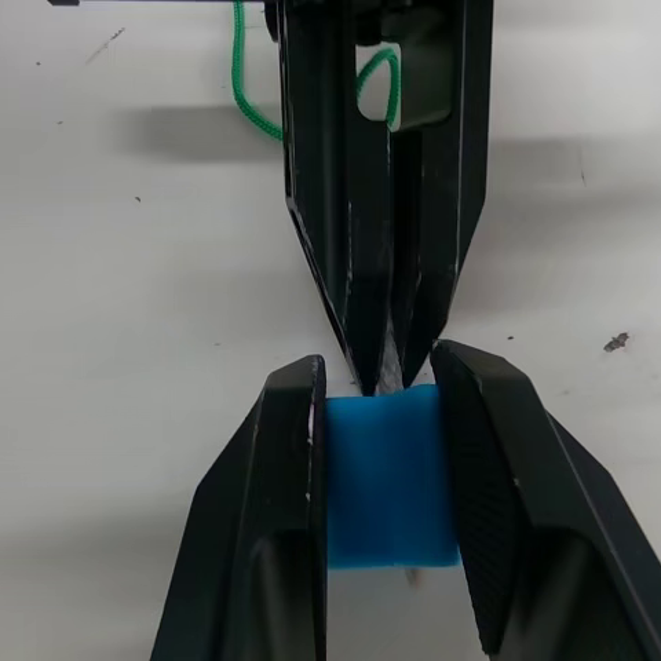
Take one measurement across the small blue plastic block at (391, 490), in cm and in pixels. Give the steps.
Real size: about 2.6 cm
Opposite edges: (389, 395), (393, 564)
Apparent size = sqrt((393 - 389)^2 + (564 - 395)^2) = 169 px
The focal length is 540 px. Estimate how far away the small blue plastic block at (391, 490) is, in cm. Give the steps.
Depth = focal length * real size / apparent size = 540 * 2.6 / 169 = 8.3 cm
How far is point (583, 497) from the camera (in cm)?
6.3
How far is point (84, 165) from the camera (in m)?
0.129
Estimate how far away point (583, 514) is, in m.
0.061
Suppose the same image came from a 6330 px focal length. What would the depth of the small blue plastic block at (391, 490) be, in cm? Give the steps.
Depth = focal length * real size / apparent size = 6330 * 2.6 / 169 = 97.4 cm
